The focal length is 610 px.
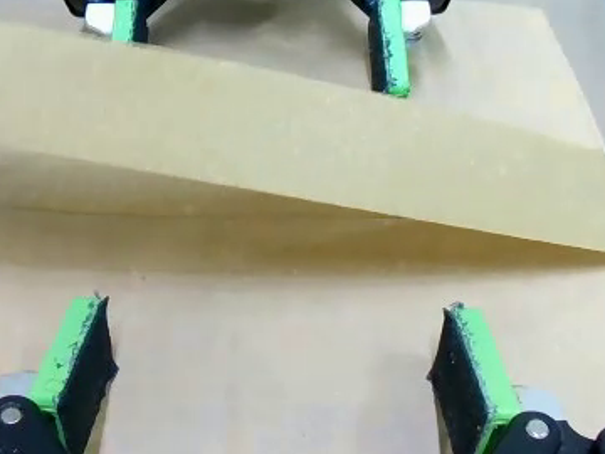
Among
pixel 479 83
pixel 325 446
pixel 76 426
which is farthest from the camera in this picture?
pixel 479 83

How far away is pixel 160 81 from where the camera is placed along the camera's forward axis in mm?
165

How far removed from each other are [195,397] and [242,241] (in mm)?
51

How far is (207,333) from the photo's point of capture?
0.153 metres

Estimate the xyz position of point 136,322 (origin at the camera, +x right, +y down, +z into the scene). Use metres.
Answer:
(-0.042, 0.025, 0.153)

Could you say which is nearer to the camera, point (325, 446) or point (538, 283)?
point (325, 446)

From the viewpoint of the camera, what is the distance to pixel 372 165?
17.3 centimetres

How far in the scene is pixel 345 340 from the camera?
0.154 m

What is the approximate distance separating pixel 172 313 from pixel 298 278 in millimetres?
35

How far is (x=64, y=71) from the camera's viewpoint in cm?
15.7

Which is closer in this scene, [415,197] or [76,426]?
[76,426]

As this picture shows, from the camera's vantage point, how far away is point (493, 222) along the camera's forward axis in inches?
6.85

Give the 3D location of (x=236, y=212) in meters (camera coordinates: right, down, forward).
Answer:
(-0.020, -0.004, 0.182)

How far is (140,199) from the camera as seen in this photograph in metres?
0.181

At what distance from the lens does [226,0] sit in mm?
245

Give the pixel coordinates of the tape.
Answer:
(160, 121)

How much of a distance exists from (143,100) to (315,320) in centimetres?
7.5

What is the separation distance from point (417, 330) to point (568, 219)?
0.067 m
